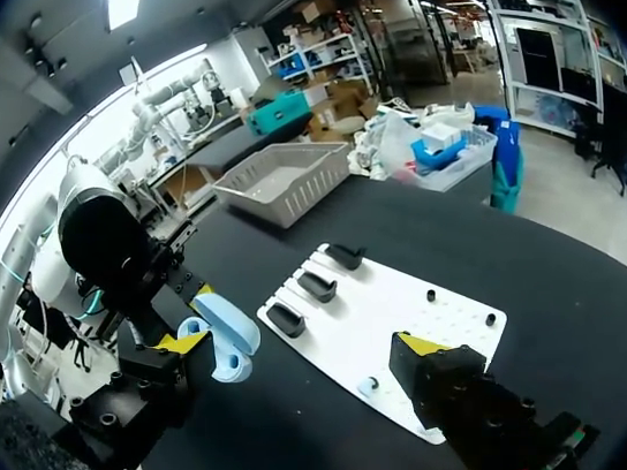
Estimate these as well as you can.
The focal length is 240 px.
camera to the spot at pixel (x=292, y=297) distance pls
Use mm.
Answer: 342
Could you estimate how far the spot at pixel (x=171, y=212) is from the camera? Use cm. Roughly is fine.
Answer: 306
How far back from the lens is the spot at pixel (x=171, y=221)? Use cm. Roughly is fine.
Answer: 318
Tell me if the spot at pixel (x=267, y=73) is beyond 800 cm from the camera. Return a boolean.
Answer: False
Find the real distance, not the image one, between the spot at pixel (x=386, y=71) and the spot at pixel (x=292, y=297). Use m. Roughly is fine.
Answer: 3.76
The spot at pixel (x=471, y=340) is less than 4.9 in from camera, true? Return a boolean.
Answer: False
